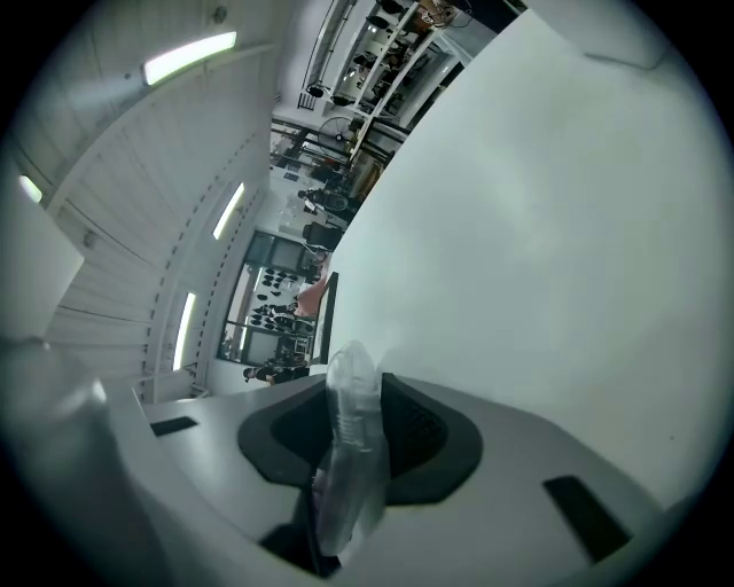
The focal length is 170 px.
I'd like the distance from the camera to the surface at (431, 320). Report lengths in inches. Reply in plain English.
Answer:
The surface at (431, 320) has a depth from the camera of 4.2 in.
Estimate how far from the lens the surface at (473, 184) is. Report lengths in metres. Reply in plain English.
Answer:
In this image, the depth of the surface at (473, 184) is roughly 0.093 m.
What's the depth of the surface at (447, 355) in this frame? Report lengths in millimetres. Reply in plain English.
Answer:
In this image, the depth of the surface at (447, 355) is roughly 87 mm.
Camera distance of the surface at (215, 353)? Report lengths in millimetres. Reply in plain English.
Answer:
The z-distance from the camera to the surface at (215, 353) is 3214 mm.
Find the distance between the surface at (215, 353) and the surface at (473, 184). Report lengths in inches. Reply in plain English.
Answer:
distance from the surface at (215, 353) to the surface at (473, 184) is roughly 202.2 in
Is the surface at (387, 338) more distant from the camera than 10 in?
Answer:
no
